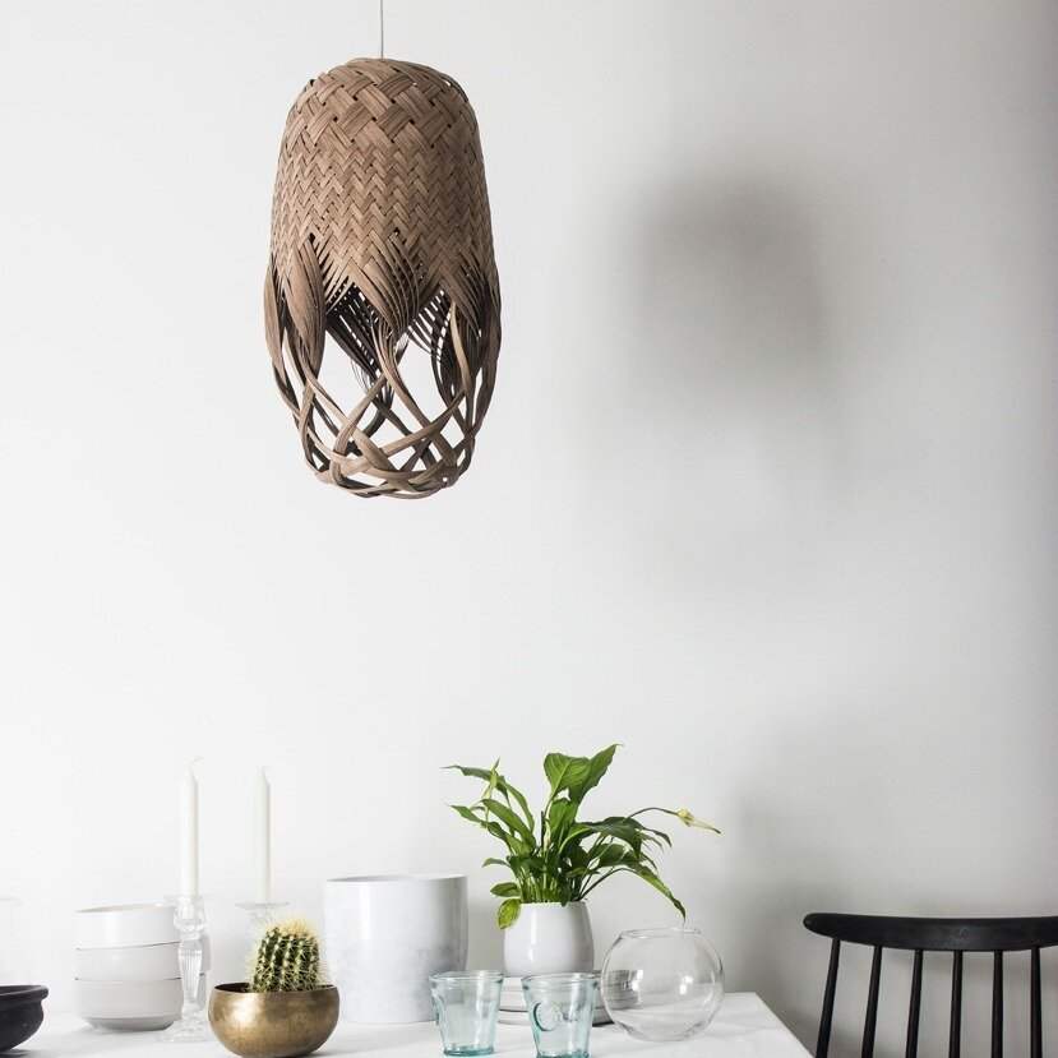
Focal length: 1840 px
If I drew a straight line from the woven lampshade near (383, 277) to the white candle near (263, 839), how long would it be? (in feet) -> 2.6 ft.
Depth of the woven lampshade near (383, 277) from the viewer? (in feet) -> 7.2 ft.
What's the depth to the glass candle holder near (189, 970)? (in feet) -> 7.7 ft.
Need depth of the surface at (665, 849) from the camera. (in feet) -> 8.8 ft.
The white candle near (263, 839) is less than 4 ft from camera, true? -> No.
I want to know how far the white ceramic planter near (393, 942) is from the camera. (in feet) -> 7.7 ft.
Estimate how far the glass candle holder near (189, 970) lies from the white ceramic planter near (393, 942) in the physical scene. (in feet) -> 0.9 ft.
